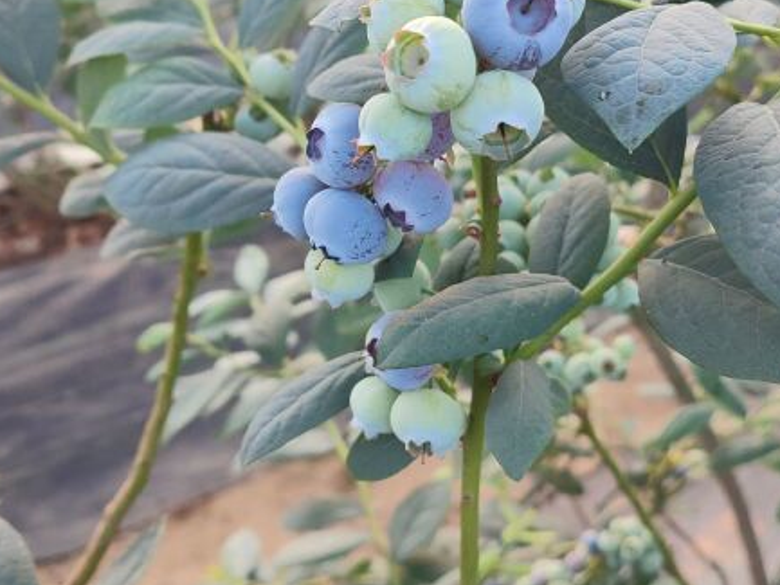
**Question:** Is the distance from the camera to the stem near 145,443 greater than the distance to the cluster of blueberries near 429,108? True or false?
**Answer:** true

**Question:** how far is it the ripe blue blueberry near 517,15 to the unripe green blueberry near 431,63
Measure in inches.
**Answer:** 0.6 in

**Question:** closer one? point 226,182 / the unripe green blueberry near 431,63
**Answer:** the unripe green blueberry near 431,63

**Question:** Estimate the camera's range to point 764,204. Measure in inches.
**Answer:** 9.9 in

**Question:** Given the ripe blue blueberry near 517,15 and point 173,92, return the one farther from the camera.
**Answer:** point 173,92

**Question:** Quick sanity check: point 456,339 more than 20 in out from the camera? True or false?
**Answer:** false

